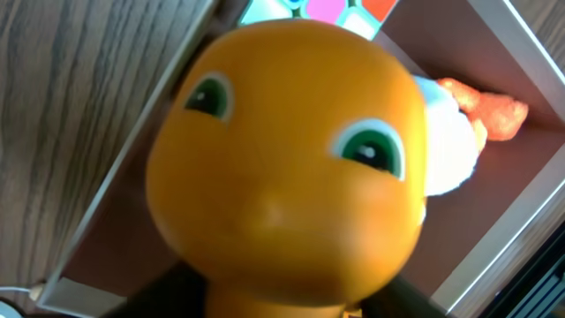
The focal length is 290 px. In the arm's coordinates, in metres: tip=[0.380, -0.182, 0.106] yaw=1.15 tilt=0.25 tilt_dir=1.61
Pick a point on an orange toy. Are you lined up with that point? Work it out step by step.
Orange toy: pixel (287, 167)
Spot straight below the gripper: (247, 153)
Gap right in the picture: about -0.004 m
Gap up in the picture: about 0.042 m (as if seen from straight overhead; perspective puts the point's pixel below the landing spot)
Picture right, in the arm's axes = (cos(yaw), sin(yaw)) = (cos(1.15), sin(1.15)) = (0.408, 0.913)
Picture up, in the arm's axes = (-sin(yaw), cos(yaw)) = (-0.913, 0.408)
Move = gap right * picture right + gap up * picture up = -0.004 * (0.408, 0.913) + 0.042 * (-0.913, 0.408) = (-0.040, 0.013) m
Target = tip + move = (0.380, -0.182) + (-0.040, 0.013) = (0.340, -0.169) m
Distance to move = sqrt((-0.040)^2 + 0.013^2) = 0.042 m
Lined up (within 0.02 m)? 0.042 >= 0.02, so no
